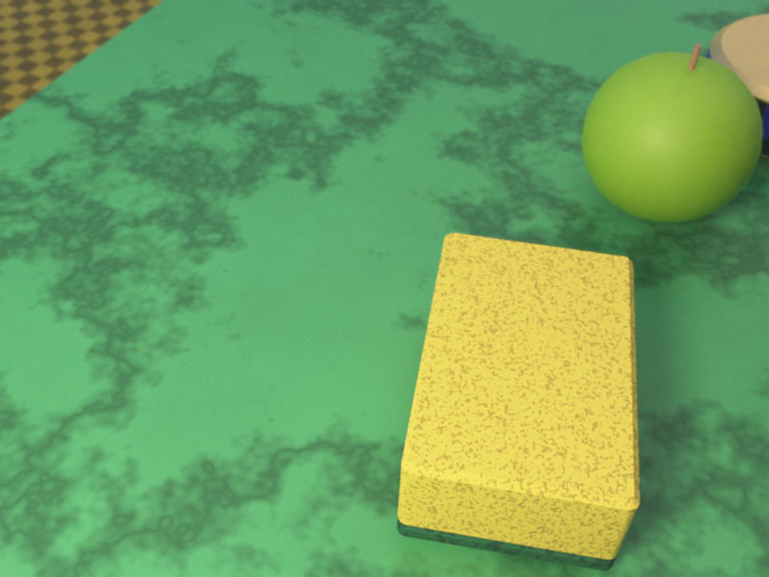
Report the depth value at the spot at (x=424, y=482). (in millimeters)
255 mm
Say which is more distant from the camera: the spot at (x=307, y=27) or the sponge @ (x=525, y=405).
the spot at (x=307, y=27)
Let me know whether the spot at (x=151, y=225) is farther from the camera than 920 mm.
no
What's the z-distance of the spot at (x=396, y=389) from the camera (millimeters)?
319 mm
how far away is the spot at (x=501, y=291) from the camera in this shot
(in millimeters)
301 mm
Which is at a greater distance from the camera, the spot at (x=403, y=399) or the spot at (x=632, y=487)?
the spot at (x=403, y=399)
